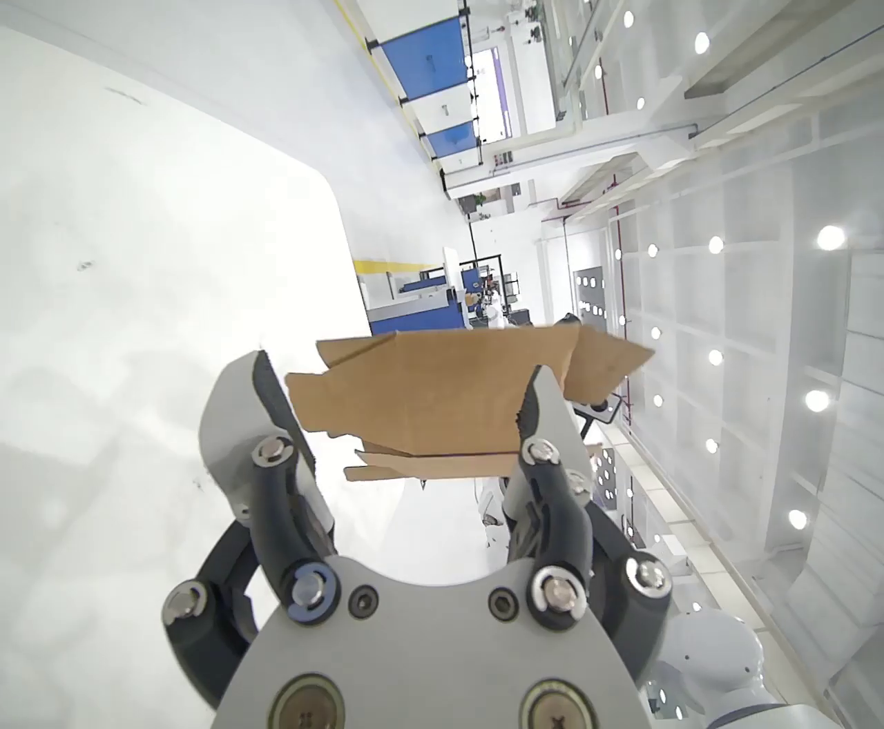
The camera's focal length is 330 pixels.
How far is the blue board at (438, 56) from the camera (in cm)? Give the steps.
True size ≈ 85.4 cm
Opposite edges: (395, 72), (463, 48)
Apparent size = √((463 - 395)² + (72 - 48)²) = 72 px
Depth = focal length × true size / apparent size = 330 × 85.4 / 72 = 391.4 cm
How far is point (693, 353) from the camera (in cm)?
758.2
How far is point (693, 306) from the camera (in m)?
7.328
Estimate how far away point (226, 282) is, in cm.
30.8
